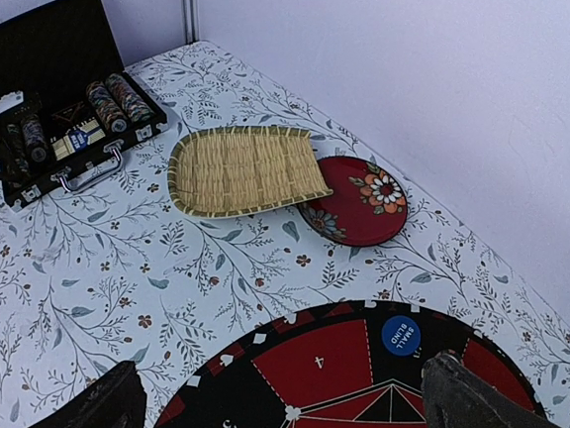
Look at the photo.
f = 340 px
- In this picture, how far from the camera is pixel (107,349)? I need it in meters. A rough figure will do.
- 0.32 m
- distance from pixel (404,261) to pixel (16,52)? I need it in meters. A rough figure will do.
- 0.76 m
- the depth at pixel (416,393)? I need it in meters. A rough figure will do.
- 0.31 m
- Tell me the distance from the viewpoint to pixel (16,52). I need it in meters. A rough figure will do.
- 0.45 m
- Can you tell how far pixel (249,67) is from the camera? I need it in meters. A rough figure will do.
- 0.68 m
